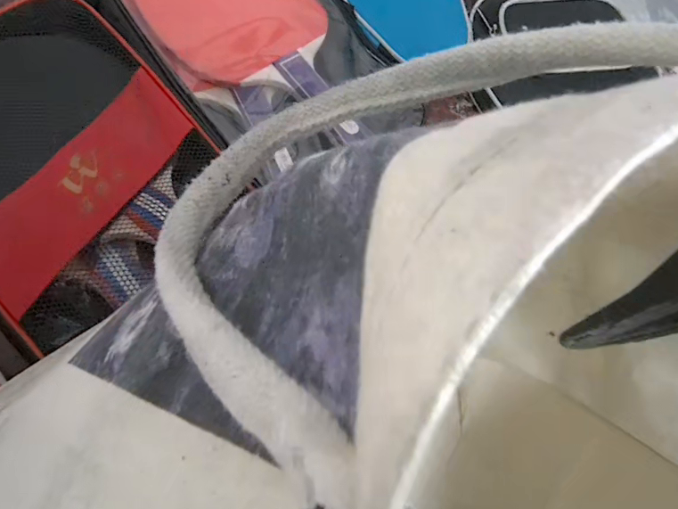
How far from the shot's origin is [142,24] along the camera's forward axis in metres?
0.459

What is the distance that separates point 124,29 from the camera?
0.457m

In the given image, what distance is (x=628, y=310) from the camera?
0.622 feet

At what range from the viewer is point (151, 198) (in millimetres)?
408

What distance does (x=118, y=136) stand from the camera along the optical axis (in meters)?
0.417

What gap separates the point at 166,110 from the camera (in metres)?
0.431

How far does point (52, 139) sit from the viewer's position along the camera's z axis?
0.406m

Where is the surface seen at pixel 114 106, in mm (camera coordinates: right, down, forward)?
(-158, -100, 424)

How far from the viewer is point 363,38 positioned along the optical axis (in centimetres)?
51.2

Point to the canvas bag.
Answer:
(525, 230)
